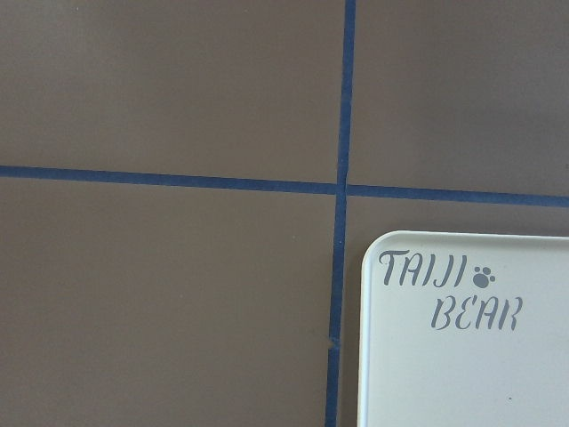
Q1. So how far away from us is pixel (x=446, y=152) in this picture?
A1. 375 mm

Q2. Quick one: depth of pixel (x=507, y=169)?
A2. 376 mm

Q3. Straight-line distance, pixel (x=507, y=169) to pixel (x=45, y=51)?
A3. 433 mm

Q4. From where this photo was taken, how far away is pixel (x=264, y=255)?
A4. 367 mm

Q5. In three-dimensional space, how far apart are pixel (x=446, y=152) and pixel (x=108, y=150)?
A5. 304 mm

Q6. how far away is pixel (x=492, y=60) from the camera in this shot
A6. 381 mm

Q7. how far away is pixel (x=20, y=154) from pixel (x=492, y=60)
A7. 438 mm

